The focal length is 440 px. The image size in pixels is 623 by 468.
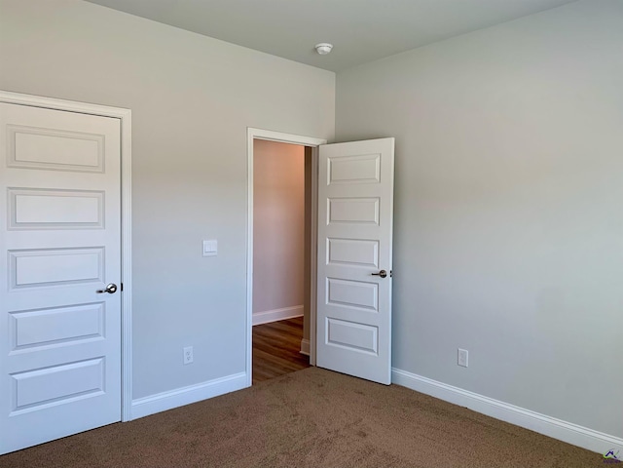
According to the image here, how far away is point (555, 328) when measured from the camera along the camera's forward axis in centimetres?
288

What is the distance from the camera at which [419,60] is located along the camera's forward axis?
11.8 feet

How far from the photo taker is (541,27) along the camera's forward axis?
290cm

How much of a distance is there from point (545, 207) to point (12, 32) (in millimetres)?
3471

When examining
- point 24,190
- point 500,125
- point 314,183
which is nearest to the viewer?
point 24,190

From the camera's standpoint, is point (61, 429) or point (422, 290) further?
point (422, 290)

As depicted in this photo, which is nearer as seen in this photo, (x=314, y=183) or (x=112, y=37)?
(x=112, y=37)

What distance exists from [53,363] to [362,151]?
2781 mm

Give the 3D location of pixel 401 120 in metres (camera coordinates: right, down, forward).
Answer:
(0.77, -0.97, 3.74)

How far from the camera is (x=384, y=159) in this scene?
3674mm

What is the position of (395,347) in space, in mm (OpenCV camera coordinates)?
(734, 989, 3807)

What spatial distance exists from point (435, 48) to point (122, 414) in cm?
360

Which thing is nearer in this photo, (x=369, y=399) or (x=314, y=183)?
(x=369, y=399)

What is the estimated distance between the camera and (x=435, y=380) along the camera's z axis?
11.6 feet

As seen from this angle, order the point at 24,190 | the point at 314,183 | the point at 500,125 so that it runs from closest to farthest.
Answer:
the point at 24,190 < the point at 500,125 < the point at 314,183

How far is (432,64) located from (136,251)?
2691 mm

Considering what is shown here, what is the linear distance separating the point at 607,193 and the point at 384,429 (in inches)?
81.2

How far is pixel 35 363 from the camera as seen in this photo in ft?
8.83

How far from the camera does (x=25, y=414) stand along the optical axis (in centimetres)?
266

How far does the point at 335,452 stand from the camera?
8.72ft

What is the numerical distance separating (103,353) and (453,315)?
8.40 ft

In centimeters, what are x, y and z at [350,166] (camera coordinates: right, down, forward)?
(35, -60, 387)

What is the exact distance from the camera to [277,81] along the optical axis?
3830 millimetres
